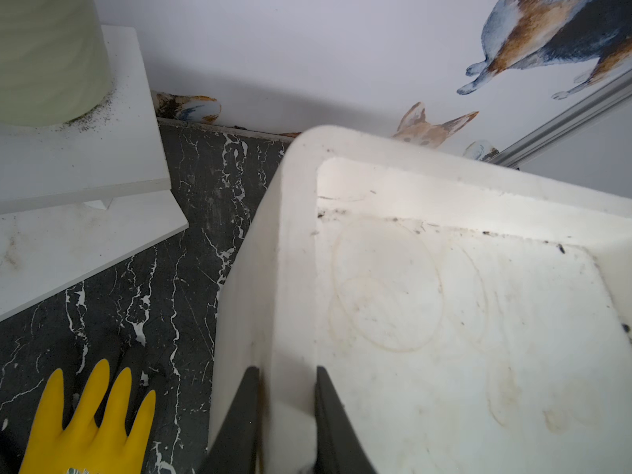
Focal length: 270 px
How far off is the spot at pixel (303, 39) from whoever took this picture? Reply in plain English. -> The camera is separated from the spot at pixel (303, 39) by 31.9 cm.
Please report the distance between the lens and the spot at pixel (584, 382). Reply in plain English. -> The spot at pixel (584, 382) lies at roughly 16.6 cm from the camera.
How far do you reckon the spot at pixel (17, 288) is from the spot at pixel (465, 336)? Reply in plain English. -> The direct distance between the spot at pixel (17, 288) and the spot at pixel (465, 336) works out to 37.9 cm.
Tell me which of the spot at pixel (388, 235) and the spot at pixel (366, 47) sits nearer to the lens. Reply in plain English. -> Of the spot at pixel (388, 235) and the spot at pixel (366, 47), the lower depth value goes to the spot at pixel (388, 235).
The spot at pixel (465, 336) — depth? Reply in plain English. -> Measured from the camera, the spot at pixel (465, 336) is 14.3 cm away.
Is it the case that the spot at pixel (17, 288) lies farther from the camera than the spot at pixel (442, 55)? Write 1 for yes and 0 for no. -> 0
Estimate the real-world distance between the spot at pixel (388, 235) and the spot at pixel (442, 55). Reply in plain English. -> In the real scene, the spot at pixel (388, 235) and the spot at pixel (442, 55) are separated by 36.0 cm, point to point.
